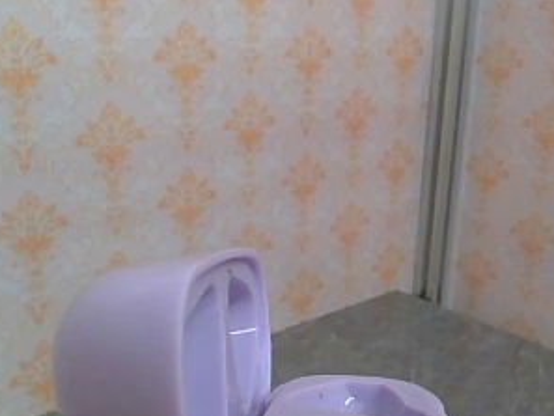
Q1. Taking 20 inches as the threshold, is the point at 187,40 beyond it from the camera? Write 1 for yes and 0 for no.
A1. 1

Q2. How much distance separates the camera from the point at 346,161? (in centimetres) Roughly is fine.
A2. 79

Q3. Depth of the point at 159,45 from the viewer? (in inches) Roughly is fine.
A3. 24

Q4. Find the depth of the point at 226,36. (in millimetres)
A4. 658

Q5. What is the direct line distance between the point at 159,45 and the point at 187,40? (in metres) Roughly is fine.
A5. 0.03

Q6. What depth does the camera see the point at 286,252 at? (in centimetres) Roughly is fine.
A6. 76

